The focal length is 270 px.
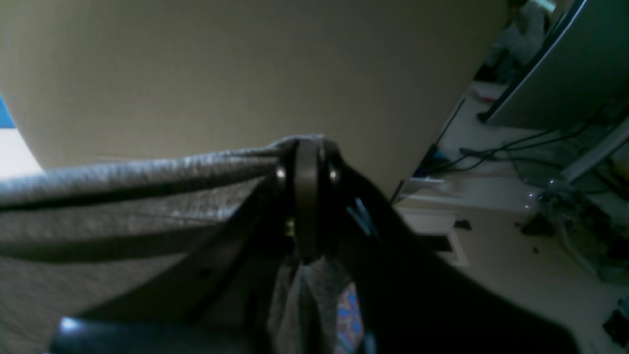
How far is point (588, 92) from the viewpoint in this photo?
1.927 ft

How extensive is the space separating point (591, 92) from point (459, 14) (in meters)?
0.507

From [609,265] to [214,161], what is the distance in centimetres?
92.0

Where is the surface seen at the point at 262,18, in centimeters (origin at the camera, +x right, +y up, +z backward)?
(-6.2, 18.6, -31.5)

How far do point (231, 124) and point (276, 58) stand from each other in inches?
5.26

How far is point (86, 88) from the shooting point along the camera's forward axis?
0.362 metres

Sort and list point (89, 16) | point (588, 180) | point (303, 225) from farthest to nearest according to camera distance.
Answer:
point (588, 180) → point (89, 16) → point (303, 225)

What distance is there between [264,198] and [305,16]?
305 millimetres

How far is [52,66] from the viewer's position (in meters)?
0.336

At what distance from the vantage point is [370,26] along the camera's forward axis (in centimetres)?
32.8

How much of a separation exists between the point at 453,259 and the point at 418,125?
32.6 centimetres

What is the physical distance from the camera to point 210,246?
0.210 ft

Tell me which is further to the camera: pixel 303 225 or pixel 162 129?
pixel 162 129

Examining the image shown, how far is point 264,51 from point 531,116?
63.0cm

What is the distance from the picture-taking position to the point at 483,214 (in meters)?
0.698

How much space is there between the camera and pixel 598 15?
46.3 centimetres

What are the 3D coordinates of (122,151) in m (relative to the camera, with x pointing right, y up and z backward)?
(-0.322, 0.043, -0.447)

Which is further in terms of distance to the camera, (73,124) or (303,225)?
(73,124)

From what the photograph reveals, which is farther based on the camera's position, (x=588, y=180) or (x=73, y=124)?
(x=588, y=180)

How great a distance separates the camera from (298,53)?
0.351m

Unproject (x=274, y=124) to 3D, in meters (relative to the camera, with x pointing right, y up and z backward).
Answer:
(-0.065, 0.085, -0.436)

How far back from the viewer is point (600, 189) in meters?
0.836

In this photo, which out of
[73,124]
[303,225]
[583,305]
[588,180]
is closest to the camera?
[303,225]
